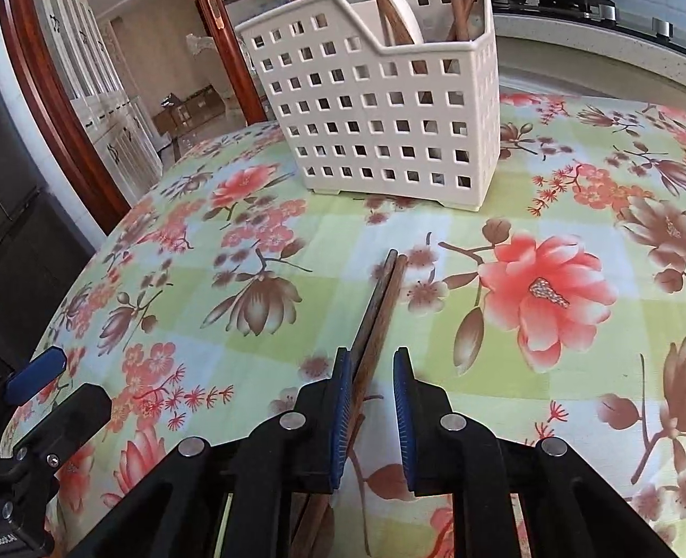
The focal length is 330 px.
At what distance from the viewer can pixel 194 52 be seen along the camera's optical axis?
176.9 centimetres

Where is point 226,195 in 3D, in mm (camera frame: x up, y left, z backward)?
(86, 122, -318)

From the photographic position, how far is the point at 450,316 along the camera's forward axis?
0.152 meters

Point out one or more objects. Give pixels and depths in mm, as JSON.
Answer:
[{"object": "counter", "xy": [607, 459], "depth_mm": 82}, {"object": "chopsticks", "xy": [379, 311], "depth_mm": 165}, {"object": "holder", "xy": [385, 109], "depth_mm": 169}]

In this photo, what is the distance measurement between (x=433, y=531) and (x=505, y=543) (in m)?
0.070

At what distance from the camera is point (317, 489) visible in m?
0.062

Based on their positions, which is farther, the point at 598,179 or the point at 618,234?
the point at 598,179

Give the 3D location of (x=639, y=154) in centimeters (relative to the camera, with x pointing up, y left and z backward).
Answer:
(11.5, -26.4, -18.8)

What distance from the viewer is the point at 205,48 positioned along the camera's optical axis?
168.1 cm

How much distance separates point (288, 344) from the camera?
17.0 cm

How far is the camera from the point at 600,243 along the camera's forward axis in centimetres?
14.9

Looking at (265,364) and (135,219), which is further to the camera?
(135,219)

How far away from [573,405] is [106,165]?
1.840 m

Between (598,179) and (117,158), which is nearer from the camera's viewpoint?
(598,179)

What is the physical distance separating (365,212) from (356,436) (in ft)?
0.493

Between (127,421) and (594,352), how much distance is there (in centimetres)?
26.7

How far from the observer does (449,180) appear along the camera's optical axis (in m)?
0.185

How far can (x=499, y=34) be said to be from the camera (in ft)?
1.282
